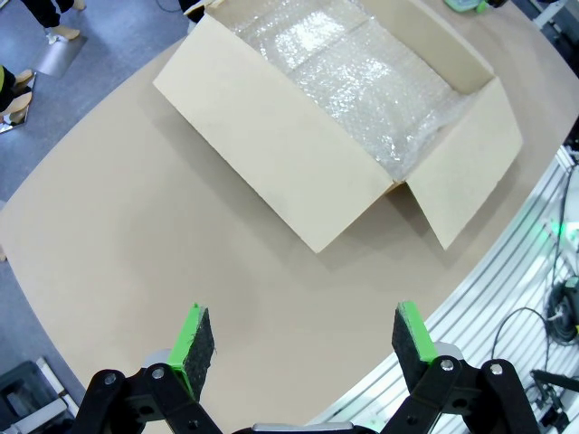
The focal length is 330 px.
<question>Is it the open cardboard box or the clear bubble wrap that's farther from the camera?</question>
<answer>the clear bubble wrap</answer>
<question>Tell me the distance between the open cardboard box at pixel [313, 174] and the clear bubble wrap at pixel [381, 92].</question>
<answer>207 mm</answer>
